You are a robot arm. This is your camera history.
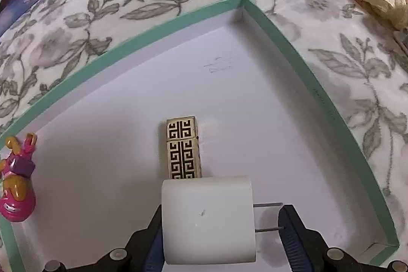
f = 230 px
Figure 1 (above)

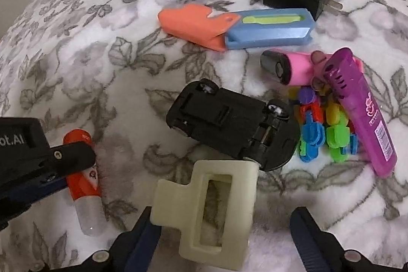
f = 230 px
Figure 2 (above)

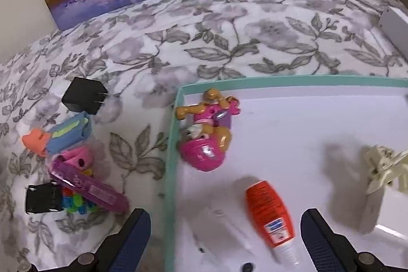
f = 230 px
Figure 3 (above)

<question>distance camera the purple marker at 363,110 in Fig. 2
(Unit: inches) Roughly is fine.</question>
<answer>4 in</answer>
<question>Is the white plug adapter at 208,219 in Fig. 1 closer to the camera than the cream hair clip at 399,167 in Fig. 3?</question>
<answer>yep</answer>
